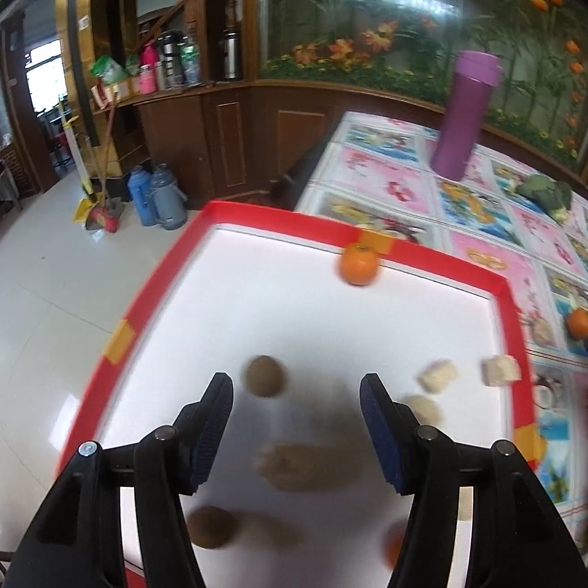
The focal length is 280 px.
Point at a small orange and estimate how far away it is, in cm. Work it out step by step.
Position in the image: (358, 260)
Edges: (349, 283), (368, 246)
Span in pixels = √((368 - 349)² + (283 - 246)²) = 42 px
Physical span ≈ 2.9 cm
Depth = focal length × physical span / span in pixels = 280 × 2.9 / 42 = 19.3 cm
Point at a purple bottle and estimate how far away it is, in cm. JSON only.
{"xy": [451, 149], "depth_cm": 32.6}
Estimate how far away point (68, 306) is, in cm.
112.7
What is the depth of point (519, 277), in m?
0.238
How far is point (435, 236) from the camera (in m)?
0.267
